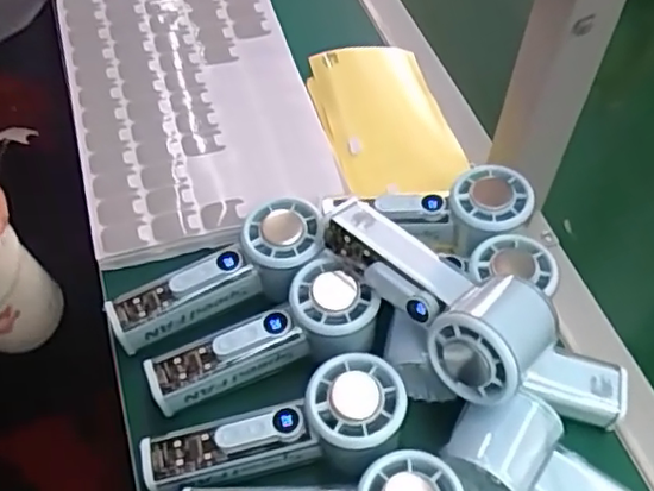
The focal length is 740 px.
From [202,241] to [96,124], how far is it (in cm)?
15.9

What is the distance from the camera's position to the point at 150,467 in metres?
0.422

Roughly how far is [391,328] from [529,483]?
0.117 m

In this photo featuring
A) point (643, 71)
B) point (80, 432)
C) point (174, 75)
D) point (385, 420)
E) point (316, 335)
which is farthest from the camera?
point (80, 432)

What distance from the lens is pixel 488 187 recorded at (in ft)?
1.717

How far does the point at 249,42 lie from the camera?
0.683 meters

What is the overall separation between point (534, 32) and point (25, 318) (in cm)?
40.9

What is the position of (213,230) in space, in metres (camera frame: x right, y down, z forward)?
(-0.085, -0.012, 0.552)

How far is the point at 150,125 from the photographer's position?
61.3 centimetres

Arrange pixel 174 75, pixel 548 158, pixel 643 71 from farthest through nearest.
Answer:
pixel 643 71 > pixel 174 75 > pixel 548 158

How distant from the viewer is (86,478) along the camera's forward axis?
1.150 metres

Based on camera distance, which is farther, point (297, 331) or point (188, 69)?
point (188, 69)

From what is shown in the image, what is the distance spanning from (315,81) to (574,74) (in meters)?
0.268

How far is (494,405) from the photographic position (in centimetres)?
41.4

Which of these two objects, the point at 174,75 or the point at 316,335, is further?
the point at 174,75

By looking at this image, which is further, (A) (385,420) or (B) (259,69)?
(B) (259,69)

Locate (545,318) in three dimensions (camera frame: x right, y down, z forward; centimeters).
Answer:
(12.7, 4.2, 42.8)

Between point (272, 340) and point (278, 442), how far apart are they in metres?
0.066

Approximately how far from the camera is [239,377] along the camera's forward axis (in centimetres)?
47.1

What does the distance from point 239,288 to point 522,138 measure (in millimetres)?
224

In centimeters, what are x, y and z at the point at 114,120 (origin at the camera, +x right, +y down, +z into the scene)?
(-17.8, -10.5, 61.9)

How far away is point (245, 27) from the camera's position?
695mm

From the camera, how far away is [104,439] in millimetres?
1153
